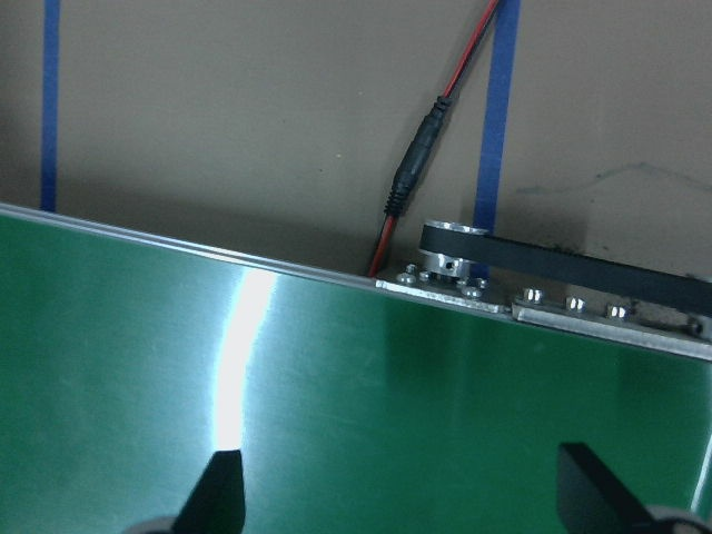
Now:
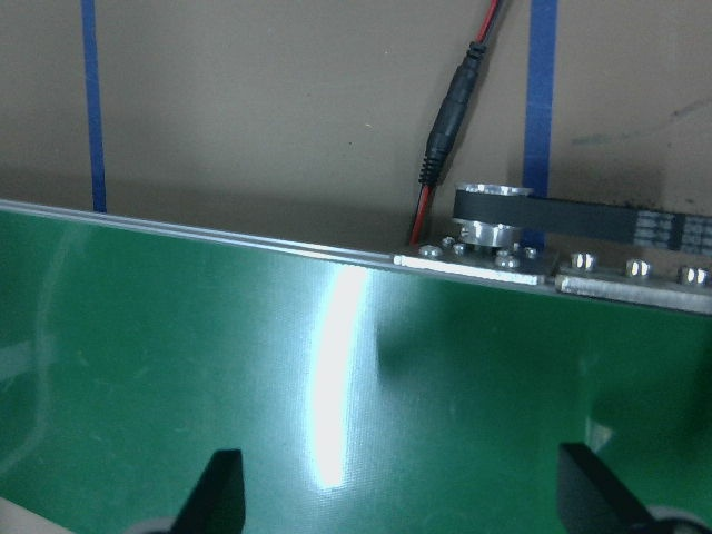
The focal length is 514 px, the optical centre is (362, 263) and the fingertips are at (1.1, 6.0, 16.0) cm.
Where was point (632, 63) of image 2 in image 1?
[568, 131]
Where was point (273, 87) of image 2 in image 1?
[247, 109]
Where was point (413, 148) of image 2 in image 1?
[379, 181]
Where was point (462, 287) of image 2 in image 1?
[435, 311]
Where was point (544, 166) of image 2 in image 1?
[492, 208]
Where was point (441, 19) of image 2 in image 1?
[412, 72]
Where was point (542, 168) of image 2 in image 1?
[490, 210]
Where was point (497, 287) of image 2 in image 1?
[466, 313]
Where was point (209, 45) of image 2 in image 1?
[185, 59]
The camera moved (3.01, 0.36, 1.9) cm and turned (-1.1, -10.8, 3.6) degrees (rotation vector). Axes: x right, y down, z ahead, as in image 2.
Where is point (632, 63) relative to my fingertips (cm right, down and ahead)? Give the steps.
Same point in image 1: (568, 131)
Lens distortion: small
Without the rotation = (568, 131) rotated by (1.1, 10.8, -3.6) degrees = (682, 89)
Parallax in x = 682 - 632 = 50 px
Pixels from centre = 682 - 362 = 320 px
Depth = (focal length * move right - pixels from centre * move ahead) / parallax = (514 * 3.01 - 320 * 1.9) / 50 = (1547.14 - 608) / 50 = 939.14 / 50 = 18.8 cm
Right of the camera = (x - centre x) * depth / focal length = (632 - 362) * 18.8 / 514 = 9.9 cm
Down from the camera = (y - centre y) * depth / focal length = (63 - 263) * 18.8 / 514 = -7.3 cm
Offset = (right, down, depth) - fingertips = (9.9, -7.3, 18.8) - (1.1, 6.0, 16.0) = (8.8, -13.3, 2.8) cm
Would the fingertips close on that exact spot? no
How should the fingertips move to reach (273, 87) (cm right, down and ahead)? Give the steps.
Same point in image 1: (247, 109)
Lens distortion: small
Without the rotation = (247, 109) rotated by (1.1, 10.8, -3.6) degrees = (336, 107)
Parallax in x = 336 - 273 = 63 px
Pixels from centre = 336 - 362 = -26 px
Depth = (focal length * move right - pixels from centre * move ahead) / parallax = (514 * 3.01 - (-26) * 1.9) / 63 = (1547.14 - (-49.4)) / 63 = 1596.54 / 63 = 25.3 cm
Right of the camera = (x - centre x) * depth / focal length = (273 - 362) * 25.3 / 514 = -4.4 cm
Down from the camera = (y - centre y) * depth / focal length = (87 - 263) * 25.3 / 514 = -8.7 cm
Offset = (right, down, depth) - fingertips = (-4.4, -8.7, 25.3) - (1.1, 6.0, 16.0) = (-5.5, -14.7, 9.3) cm
Would the fingertips close on that exact spot? no
